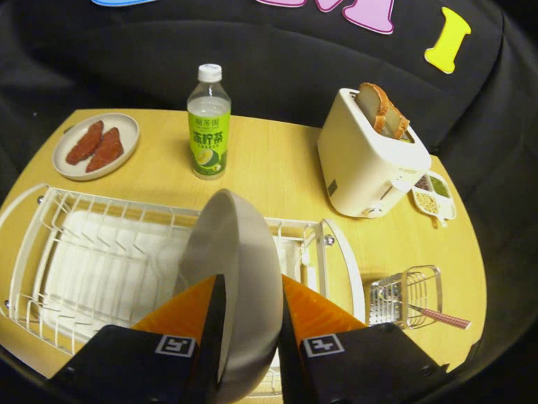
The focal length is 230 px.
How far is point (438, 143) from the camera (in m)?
0.690
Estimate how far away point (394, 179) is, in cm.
27.7
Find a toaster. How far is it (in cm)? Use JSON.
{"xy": [369, 154], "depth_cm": 27.9}
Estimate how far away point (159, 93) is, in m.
0.518
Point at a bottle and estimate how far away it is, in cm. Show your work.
Position in the image: (209, 123)
Edge pixels: (188, 121), (229, 121)
Apparent size = 229 - 188 = 41 px
Real size ≈ 5.5 cm
Distance = focal length · real size / apparent size = 230 · 5.5 / 41 = 30.9 cm
